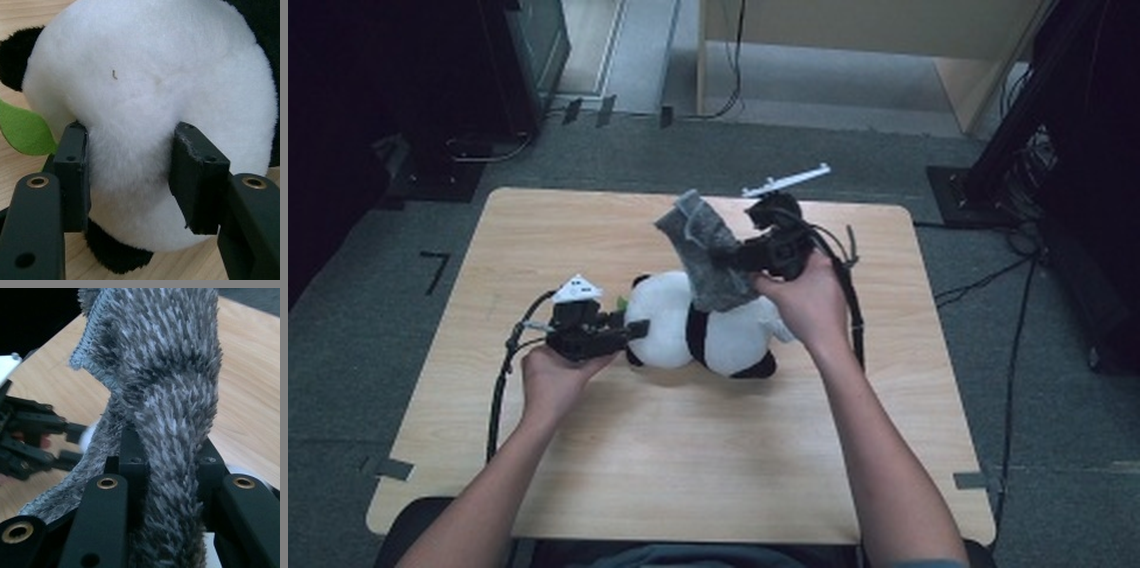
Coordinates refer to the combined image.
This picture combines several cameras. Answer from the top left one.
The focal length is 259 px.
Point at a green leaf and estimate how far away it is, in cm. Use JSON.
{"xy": [24, 126], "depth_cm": 11.8}
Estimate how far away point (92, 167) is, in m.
0.10
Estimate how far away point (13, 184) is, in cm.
15.6
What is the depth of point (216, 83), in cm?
9.5
